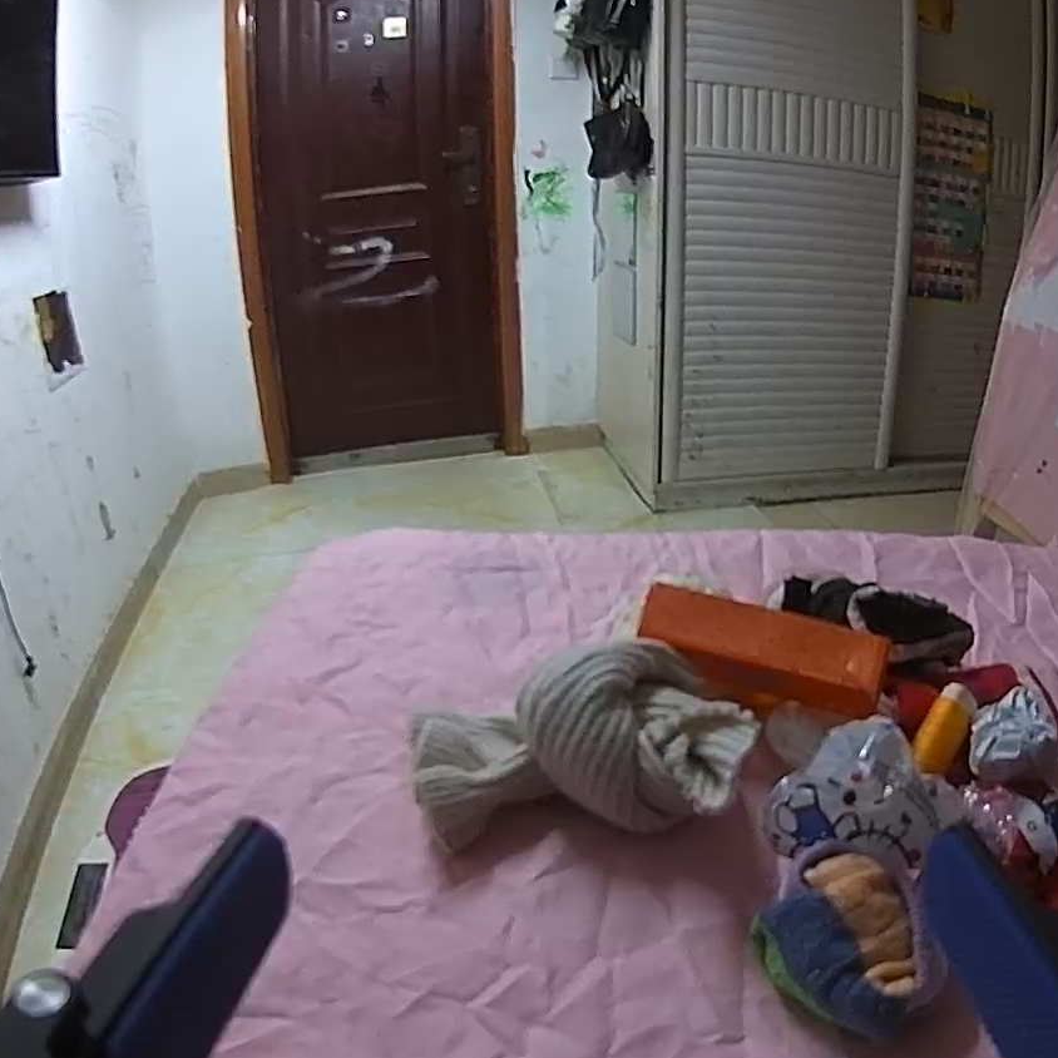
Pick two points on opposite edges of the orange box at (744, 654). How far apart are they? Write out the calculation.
Physical span ≈ 8.9 cm
Opposite edges: (640, 630), (881, 686)
Apparent span = √((881 - 640)² + (686 - 630)²) = 247 px
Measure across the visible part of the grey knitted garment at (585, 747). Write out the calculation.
Physical span ≈ 5.3 cm
Opposite edges: (576, 649), (591, 812)
Apparent span = √((591 - 576)² + (812 - 649)²) = 164 px
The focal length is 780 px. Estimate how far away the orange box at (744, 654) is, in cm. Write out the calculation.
Depth = focal length · physical span / apparent span = 780 · 8.9 / 247 = 28.1 cm
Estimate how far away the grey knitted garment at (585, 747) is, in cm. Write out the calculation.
Depth = focal length · physical span / apparent span = 780 · 5.3 / 164 = 25.2 cm
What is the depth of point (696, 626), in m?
0.279
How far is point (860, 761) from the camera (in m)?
0.197
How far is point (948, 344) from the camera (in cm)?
221.5
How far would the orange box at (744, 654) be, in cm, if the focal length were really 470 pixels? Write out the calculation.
Depth = focal length · physical span / apparent span = 470 · 8.9 / 247 = 16.9 cm
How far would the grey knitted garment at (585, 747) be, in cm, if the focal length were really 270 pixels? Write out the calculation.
Depth = focal length · physical span / apparent span = 270 · 5.3 / 164 = 8.7 cm
